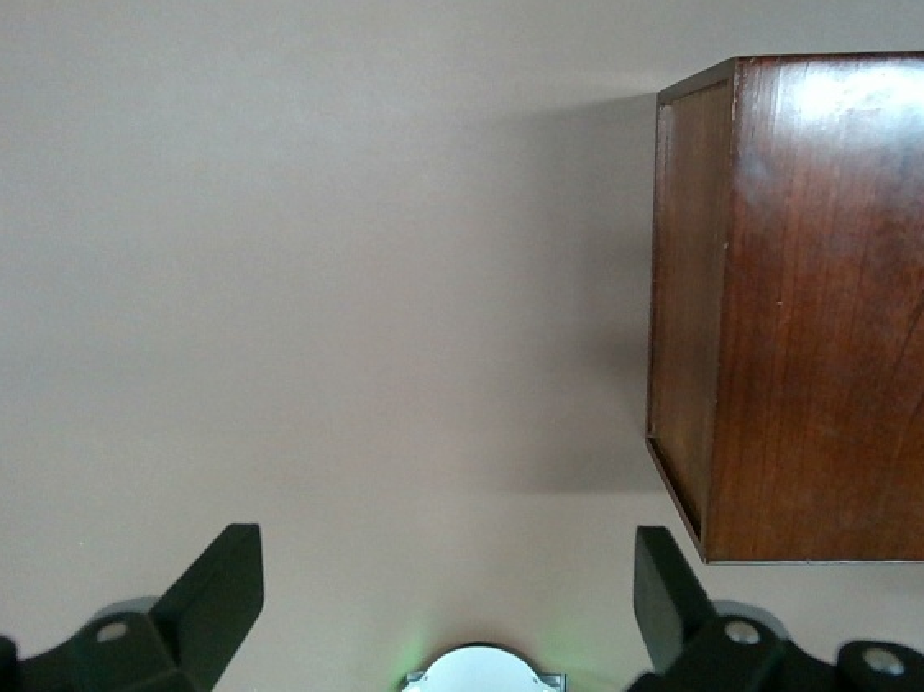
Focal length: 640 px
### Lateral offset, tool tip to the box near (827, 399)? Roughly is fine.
right: 0.24 m

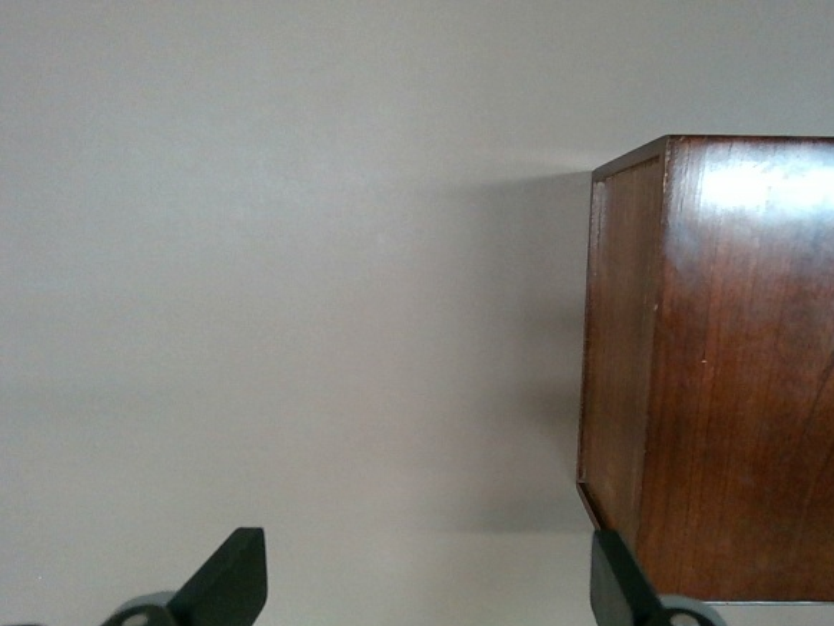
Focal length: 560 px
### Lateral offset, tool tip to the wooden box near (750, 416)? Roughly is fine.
right: 0.22 m

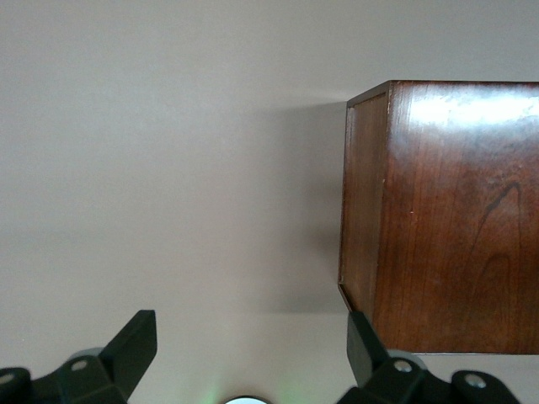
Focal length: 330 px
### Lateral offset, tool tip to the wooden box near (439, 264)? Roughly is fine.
right: 0.22 m

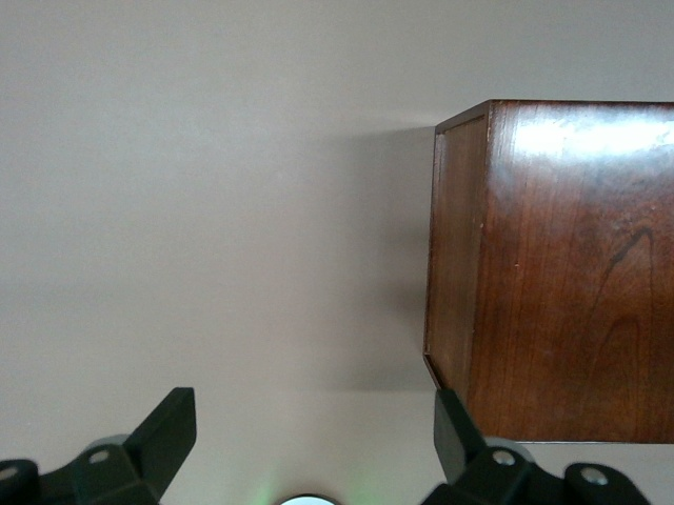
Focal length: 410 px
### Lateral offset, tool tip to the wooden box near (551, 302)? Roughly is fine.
right: 0.22 m

